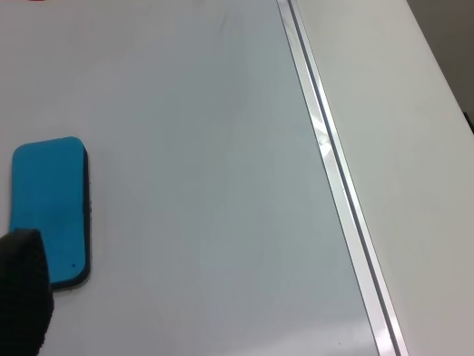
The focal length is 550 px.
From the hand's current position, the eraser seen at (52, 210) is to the left.
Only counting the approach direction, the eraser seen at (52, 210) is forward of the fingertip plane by 251 millimeters.
